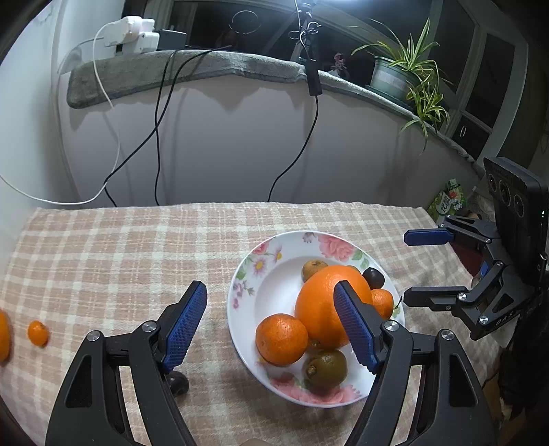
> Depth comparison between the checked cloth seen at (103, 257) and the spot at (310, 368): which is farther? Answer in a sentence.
I think the checked cloth seen at (103, 257).
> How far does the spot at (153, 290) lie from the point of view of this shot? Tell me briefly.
Close to 6.9 inches.
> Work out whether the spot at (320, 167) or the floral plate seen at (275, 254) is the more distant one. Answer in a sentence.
The spot at (320, 167) is deeper.
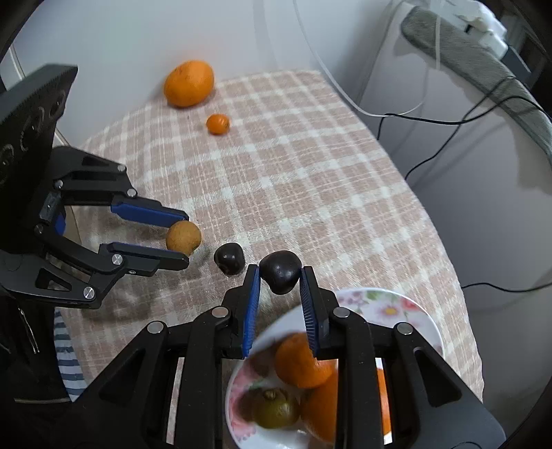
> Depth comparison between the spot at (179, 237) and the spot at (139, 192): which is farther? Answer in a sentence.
I think the spot at (139, 192).
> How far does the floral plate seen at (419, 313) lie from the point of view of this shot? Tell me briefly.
Close to 5.0 inches.
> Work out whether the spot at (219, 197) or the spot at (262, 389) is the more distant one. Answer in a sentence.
The spot at (219, 197) is deeper.
